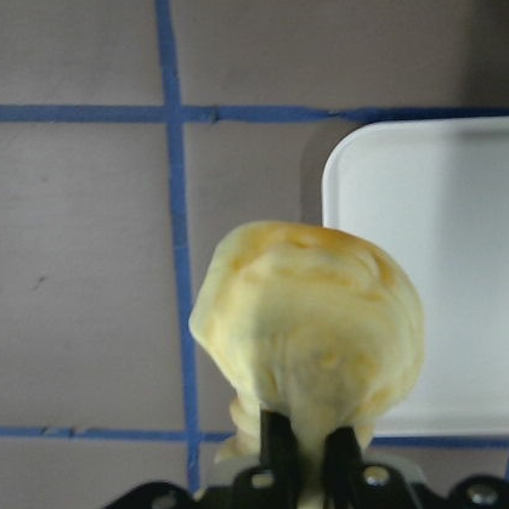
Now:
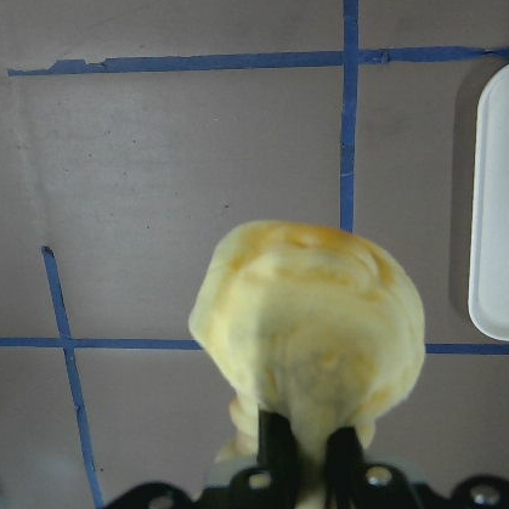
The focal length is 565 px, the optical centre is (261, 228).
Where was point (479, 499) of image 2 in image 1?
on the gripper
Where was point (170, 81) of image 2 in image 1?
out of view
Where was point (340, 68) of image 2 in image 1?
[162, 126]
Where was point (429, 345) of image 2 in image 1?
hidden
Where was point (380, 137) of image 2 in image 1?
[216, 207]
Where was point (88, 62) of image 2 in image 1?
out of view
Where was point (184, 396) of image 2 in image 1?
[13, 487]
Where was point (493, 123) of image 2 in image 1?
[344, 195]
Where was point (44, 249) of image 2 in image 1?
out of view
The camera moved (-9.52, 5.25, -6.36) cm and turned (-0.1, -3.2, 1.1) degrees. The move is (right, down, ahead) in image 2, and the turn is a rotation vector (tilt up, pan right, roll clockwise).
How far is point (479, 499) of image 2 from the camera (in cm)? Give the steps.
Match in image 1: it moves with the camera, so can't triangulate
Depth ≈ 10.3 cm
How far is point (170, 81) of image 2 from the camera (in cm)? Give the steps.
Match in image 1: out of view, so can't triangulate
Depth ≈ 40.7 cm
